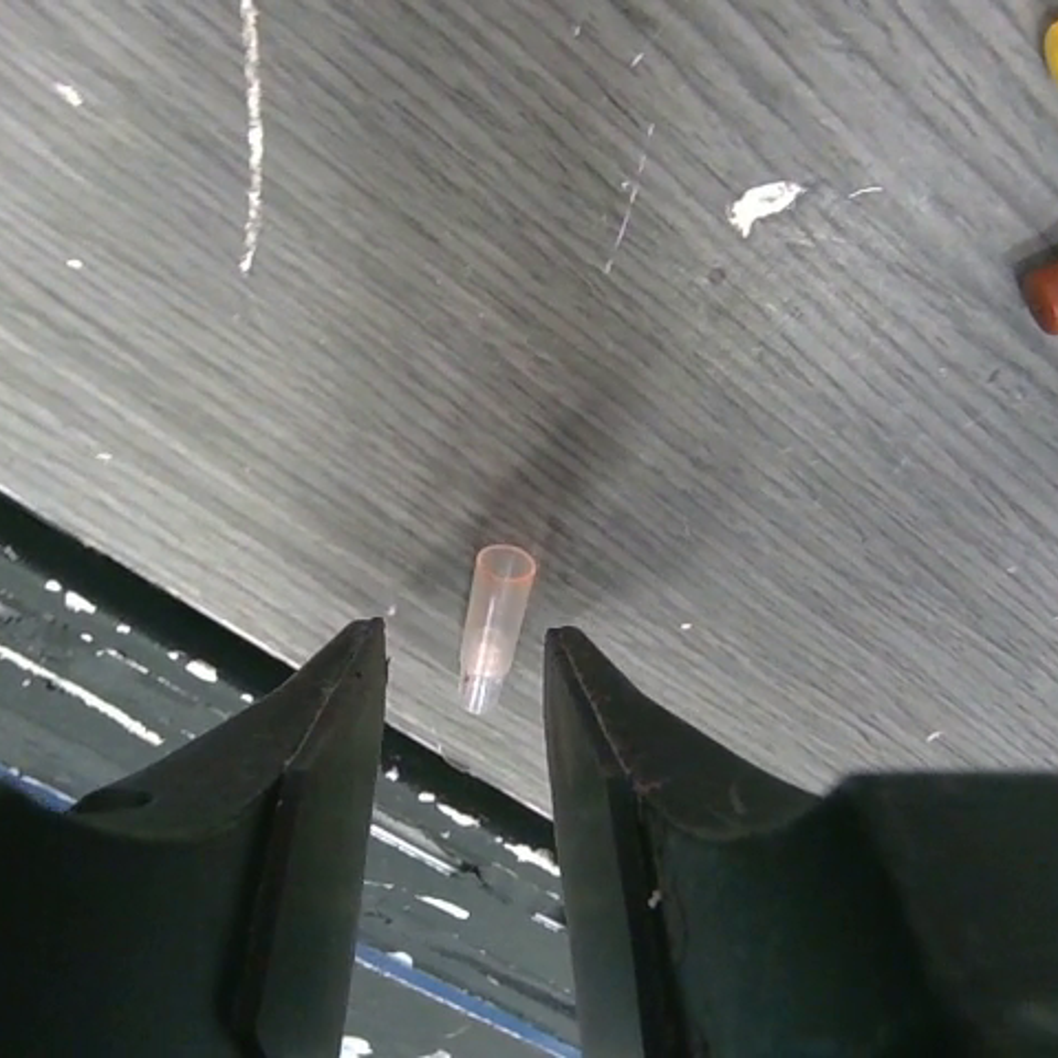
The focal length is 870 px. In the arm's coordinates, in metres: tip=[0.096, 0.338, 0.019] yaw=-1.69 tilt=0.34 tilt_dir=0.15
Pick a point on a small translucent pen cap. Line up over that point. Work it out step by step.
Small translucent pen cap: at (503, 574)
Spot straight below the gripper: (465, 627)
Offset right in the image: about 0.007 m
Offset up in the image: about 0.012 m
Image right, in the arm's axes = (cos(yaw), sin(yaw)) = (cos(-1.69), sin(-1.69)) = (-0.119, -0.993)
Image up, in the arm's axes = (-sin(yaw), cos(yaw)) = (0.993, -0.119)
Move = offset right * image right + offset up * image up = 0.007 * (-0.119, -0.993) + 0.012 * (0.993, -0.119) = (0.011, -0.008) m
Target = tip + move = (0.096, 0.338) + (0.011, -0.008) = (0.107, 0.330) m
Length of the move = sqrt(0.011^2 + (-0.008)^2) = 0.014 m
Lined up already (within 0.02 m)? 0.014 < 0.02, so yes
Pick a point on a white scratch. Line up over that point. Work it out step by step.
White scratch: at (768, 199)
Spot straight below the gripper: (465, 627)
Offset right in the image: about 0.041 m
Offset up in the image: about 0.072 m
Image right, in the arm's axes = (cos(yaw), sin(yaw)) = (cos(-1.69), sin(-1.69)) = (-0.119, -0.993)
Image up, in the arm's axes = (-sin(yaw), cos(yaw)) = (0.993, -0.119)
Move = offset right * image right + offset up * image up = 0.041 * (-0.119, -0.993) + 0.072 * (0.993, -0.119) = (0.067, -0.049) m
Target = tip + move = (0.096, 0.338) + (0.067, -0.049) = (0.163, 0.289) m
Length of the move = sqrt(0.067^2 + (-0.049)^2) = 0.083 m
Lined up already (within 0.02 m)? 0.083 >= 0.02, so no
